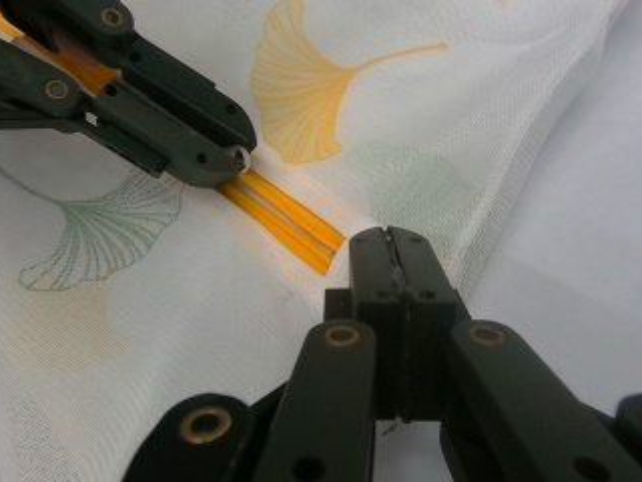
Give me the direct distance from pixel (41, 123) to pixel (522, 386). In inches, please. Leave out the unit.
4.9
Locate the cloth and estimate the distance from the camera (inches).
(173, 302), 5.2 inches
What distance separates pixel (476, 378) from the camera? In inches, please. Leave out the unit.
2.2
